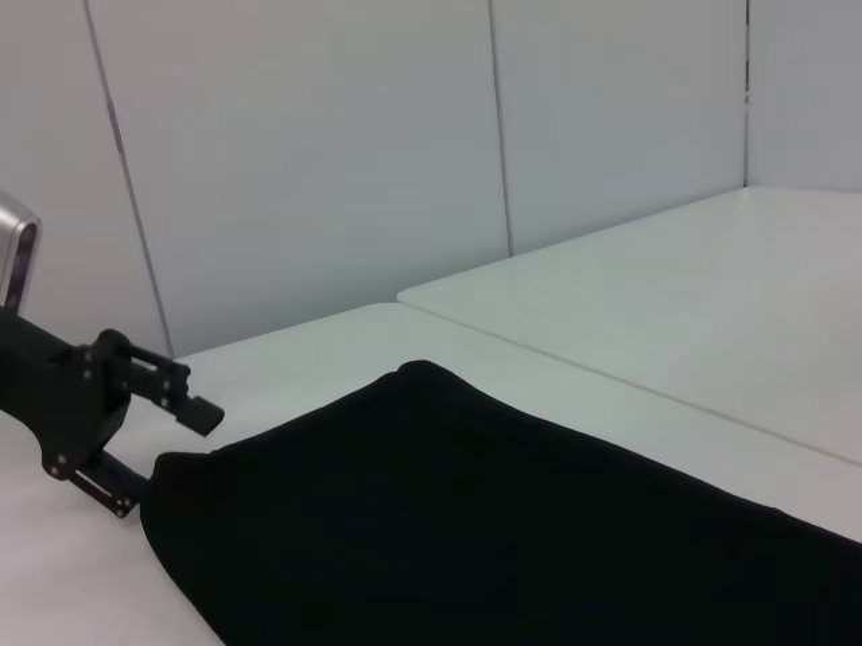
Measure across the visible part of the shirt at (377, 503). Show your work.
True size ≈ 33.7 cm
Opposite edges: (142, 503), (757, 503)
Apparent size = 757 − 142 = 615 px
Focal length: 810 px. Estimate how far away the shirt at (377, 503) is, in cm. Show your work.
Distance from the camera = focal length × true size / apparent size = 810 × 33.7 / 615 = 44.4 cm
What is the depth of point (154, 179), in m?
0.741
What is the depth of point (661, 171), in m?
1.051
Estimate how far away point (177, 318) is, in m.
0.782
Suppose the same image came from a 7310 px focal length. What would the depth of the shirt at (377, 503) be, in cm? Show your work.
Distance from the camera = focal length × true size / apparent size = 7310 × 33.7 / 615 = 400.6 cm
